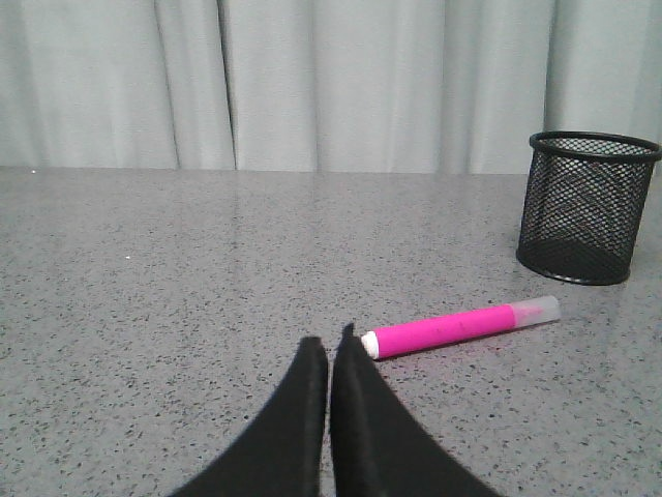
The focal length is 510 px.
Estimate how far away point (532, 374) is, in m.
0.27
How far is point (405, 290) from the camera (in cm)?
36.0
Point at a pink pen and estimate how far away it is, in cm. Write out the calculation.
Location: (400, 339)
Endpoints: (458, 313), (463, 339)
Size in the image = √((463 − 458)² + (339 − 313)²) = 26 px
Actual size ≈ 1.5 cm
Depth = focal length × actual size / size in the image = 510 × 1.5 / 26 = 29.4 cm
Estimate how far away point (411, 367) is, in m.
0.28
